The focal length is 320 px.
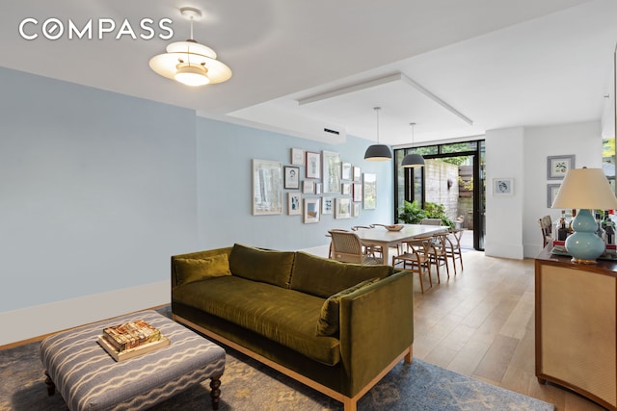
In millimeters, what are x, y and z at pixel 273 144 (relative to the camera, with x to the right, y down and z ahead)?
(-612, -1057, 5551)

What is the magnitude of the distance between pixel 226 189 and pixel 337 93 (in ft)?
7.05

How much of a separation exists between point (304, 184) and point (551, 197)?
4.94 metres

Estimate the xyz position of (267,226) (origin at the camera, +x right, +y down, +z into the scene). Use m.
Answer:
(-0.70, 0.36, 5.45)

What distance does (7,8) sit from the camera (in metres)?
2.01

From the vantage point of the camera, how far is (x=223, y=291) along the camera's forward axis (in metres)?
2.82

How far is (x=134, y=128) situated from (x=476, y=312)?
4462 millimetres

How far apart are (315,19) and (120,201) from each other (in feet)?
9.65

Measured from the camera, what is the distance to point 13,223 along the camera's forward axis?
9.87ft

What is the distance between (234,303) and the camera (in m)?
2.53

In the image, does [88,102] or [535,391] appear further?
[88,102]

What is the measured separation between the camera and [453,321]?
3316 mm

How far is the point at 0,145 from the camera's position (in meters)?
2.92

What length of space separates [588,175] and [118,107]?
4358 millimetres

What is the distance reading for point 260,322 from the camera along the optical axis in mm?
2266

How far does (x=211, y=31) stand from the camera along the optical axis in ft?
7.56

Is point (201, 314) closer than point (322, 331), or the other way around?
point (322, 331)

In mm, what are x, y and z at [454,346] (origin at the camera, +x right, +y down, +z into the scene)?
(1272, 1226, 2777)

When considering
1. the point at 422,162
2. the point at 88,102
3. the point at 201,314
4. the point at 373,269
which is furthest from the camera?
the point at 422,162

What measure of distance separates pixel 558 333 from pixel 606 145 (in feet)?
18.2

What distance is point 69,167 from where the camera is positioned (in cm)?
331

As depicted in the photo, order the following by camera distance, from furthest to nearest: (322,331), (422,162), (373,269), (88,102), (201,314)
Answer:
(422,162), (88,102), (201,314), (373,269), (322,331)

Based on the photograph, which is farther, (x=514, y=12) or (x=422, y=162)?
(x=422, y=162)
